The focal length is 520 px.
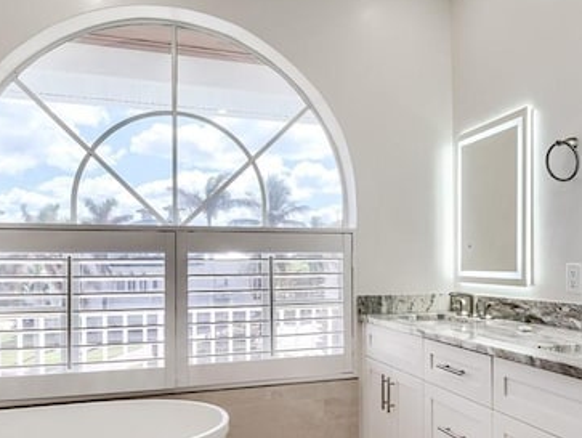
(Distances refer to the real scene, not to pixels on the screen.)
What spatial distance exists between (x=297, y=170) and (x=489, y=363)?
1.58 metres

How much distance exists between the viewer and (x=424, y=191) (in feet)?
9.72

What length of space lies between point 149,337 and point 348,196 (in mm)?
1294

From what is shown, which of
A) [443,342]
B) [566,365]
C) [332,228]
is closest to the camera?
[566,365]

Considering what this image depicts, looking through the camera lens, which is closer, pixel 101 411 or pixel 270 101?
pixel 101 411

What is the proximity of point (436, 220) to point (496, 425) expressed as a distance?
150cm

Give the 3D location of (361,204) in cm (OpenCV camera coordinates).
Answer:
(40, -7, 285)

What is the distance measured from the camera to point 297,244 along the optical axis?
2.76 metres

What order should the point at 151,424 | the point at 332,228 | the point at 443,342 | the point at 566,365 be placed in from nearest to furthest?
the point at 566,365
the point at 443,342
the point at 151,424
the point at 332,228

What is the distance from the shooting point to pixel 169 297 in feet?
8.46

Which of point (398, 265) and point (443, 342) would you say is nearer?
point (443, 342)

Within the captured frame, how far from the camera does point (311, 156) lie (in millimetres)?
2971

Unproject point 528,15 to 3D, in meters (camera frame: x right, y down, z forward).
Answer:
(1.12, -0.95, 2.44)

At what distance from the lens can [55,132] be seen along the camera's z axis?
2.69m

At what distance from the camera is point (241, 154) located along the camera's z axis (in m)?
2.86

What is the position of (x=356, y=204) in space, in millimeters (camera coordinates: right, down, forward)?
(368, -72, 2845)

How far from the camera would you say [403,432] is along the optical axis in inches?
89.9

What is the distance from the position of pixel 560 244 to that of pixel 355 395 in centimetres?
132

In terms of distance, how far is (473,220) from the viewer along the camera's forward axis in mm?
2766

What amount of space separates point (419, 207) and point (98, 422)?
199 centimetres

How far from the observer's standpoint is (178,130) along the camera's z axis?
2.79 meters

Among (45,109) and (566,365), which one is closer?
(566,365)

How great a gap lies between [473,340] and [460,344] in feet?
0.16
